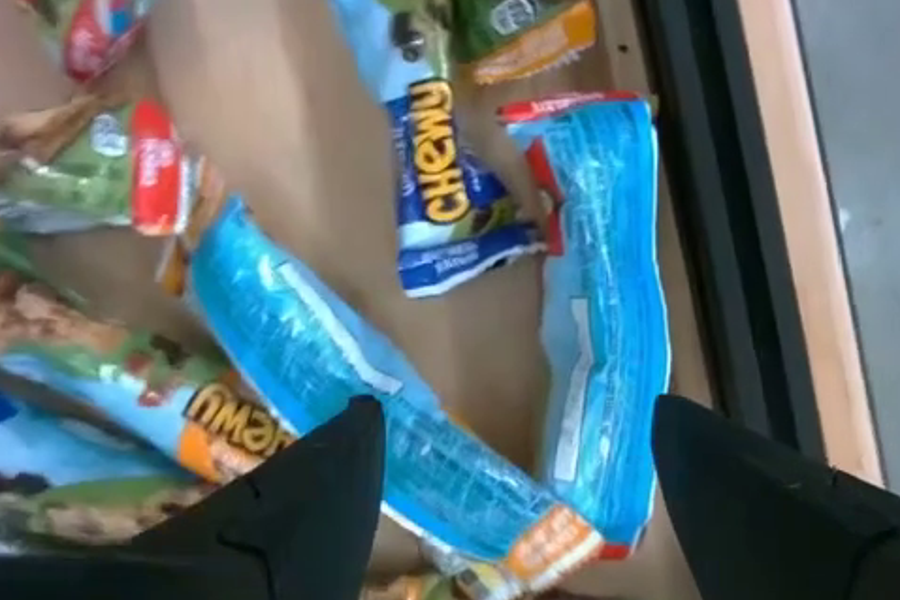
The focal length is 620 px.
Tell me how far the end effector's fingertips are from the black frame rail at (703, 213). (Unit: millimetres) Close to 81 mm.
